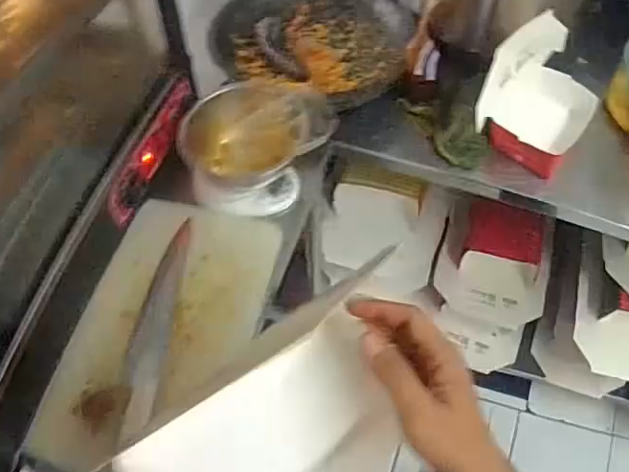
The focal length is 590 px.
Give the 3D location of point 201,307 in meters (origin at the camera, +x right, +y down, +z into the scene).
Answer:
(-0.144, 0.090, 0.738)

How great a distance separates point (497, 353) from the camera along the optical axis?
145.7cm

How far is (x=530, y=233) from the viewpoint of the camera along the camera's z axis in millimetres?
1354

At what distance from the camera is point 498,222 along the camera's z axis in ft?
4.591

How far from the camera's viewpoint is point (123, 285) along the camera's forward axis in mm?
747

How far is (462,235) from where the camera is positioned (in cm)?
145.4

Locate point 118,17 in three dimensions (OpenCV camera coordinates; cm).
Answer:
(-24.6, -27.8, 68.1)

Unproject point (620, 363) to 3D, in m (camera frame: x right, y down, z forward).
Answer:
(0.718, 0.289, 1.232)

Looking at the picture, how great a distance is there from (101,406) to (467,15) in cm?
84.9

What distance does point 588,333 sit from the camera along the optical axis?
1209 millimetres

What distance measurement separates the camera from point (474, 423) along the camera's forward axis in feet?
1.182

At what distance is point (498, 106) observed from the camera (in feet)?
2.715

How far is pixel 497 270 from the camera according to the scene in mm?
1440
